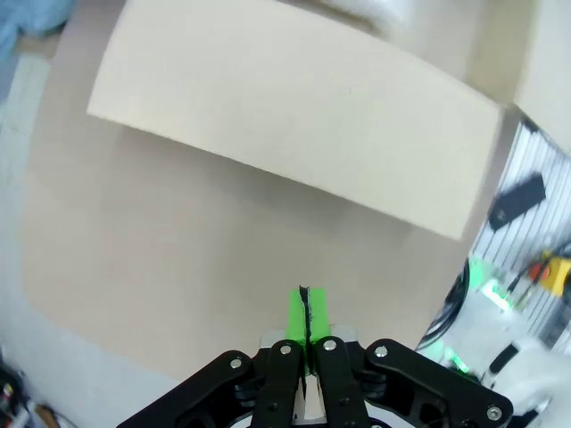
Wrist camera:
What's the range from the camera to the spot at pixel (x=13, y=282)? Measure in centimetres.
approximately 132.5 cm
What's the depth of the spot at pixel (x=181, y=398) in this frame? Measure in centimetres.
approximately 8.1 cm
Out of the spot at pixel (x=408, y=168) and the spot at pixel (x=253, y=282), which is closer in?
the spot at pixel (x=408, y=168)
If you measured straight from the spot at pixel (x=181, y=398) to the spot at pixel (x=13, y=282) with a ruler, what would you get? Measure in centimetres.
approximately 195.5 cm
